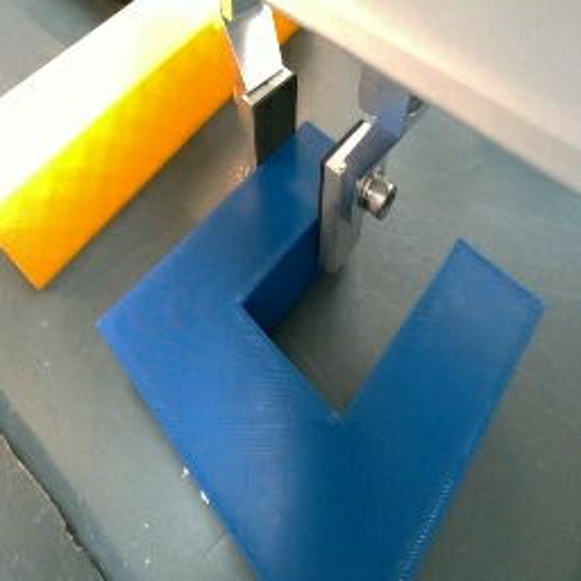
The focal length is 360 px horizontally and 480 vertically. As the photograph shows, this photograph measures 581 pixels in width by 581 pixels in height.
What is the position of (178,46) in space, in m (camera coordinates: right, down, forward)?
(-0.047, -0.081, 0.155)

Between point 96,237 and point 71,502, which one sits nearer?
point 71,502

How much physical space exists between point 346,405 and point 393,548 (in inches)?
1.81

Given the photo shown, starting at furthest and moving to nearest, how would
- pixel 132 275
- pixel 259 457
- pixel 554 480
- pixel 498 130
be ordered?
1. pixel 132 275
2. pixel 554 480
3. pixel 259 457
4. pixel 498 130

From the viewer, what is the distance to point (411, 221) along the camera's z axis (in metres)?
0.167

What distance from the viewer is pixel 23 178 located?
12.5 centimetres

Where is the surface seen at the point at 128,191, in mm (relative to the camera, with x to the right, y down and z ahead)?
(-73, -35, 165)

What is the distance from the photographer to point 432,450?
10.1 cm

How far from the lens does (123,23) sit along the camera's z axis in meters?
0.160

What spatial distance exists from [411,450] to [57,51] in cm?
25.1

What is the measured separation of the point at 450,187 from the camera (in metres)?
0.175

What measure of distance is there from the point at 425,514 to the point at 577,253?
0.132 meters

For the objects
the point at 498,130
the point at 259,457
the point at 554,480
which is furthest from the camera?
the point at 554,480

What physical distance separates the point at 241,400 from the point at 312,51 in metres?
0.175

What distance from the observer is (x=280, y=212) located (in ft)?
0.462

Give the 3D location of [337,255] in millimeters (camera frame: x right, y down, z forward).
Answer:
(21, -11, 144)

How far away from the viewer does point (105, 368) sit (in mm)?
136

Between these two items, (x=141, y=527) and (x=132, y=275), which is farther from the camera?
(x=132, y=275)

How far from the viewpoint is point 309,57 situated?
0.699ft

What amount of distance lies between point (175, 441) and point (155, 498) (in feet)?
0.089

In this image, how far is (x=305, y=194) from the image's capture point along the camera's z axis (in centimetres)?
14.4

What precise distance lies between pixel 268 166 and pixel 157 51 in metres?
0.062

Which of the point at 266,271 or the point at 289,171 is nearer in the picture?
the point at 266,271
